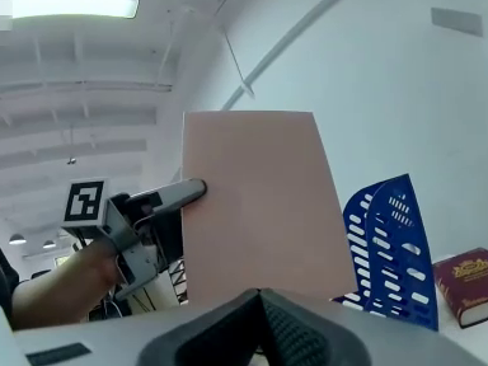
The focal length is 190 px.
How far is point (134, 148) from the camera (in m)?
3.412
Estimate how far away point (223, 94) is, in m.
1.647
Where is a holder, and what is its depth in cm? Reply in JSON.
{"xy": [395, 243], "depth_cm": 25.3}
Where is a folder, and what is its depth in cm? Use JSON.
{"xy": [258, 202], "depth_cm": 25.8}
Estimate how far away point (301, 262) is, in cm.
23.4
